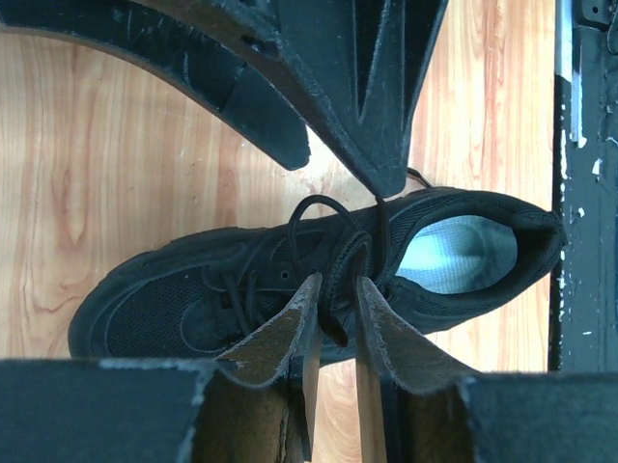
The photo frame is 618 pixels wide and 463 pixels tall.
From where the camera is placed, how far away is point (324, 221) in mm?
230

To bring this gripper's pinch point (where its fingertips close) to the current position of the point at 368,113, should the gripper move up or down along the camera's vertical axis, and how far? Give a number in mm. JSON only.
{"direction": "up", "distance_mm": 55}

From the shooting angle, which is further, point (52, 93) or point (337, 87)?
point (52, 93)

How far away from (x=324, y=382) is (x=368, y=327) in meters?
0.22

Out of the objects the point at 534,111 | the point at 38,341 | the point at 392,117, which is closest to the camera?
the point at 392,117

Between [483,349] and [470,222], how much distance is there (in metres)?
0.12

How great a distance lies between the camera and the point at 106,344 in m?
0.22

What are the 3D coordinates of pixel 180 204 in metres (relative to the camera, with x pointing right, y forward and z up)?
(-0.085, 0.287, 0.018)

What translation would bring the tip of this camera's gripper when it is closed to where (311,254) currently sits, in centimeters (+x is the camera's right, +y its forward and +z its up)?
(-0.9, 6.5, 0.7)

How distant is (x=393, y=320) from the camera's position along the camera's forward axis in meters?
0.10

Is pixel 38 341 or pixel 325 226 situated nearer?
pixel 325 226

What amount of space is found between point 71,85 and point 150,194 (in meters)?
0.08

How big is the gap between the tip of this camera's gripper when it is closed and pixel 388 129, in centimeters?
5.6

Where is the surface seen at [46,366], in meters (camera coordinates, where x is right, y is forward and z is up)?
(-0.022, 0.036, -0.011)

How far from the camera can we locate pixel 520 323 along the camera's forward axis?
0.33 meters

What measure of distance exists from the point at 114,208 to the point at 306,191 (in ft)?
0.42

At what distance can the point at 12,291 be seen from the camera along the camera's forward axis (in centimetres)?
26.7

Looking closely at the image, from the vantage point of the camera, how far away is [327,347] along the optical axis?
23.2 cm

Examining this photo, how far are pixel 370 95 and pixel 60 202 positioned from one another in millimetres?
230

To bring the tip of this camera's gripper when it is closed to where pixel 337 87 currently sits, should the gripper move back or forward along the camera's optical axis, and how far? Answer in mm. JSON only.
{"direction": "back", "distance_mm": 33}

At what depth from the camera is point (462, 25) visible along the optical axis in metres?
0.33

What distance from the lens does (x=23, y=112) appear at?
0.895 ft

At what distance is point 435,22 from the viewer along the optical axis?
123 mm

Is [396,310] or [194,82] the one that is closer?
[194,82]

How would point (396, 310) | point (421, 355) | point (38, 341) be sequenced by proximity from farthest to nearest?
point (38, 341), point (396, 310), point (421, 355)

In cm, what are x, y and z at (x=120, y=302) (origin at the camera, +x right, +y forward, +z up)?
(-9.6, 22.0, -3.6)

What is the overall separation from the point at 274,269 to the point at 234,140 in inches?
4.74
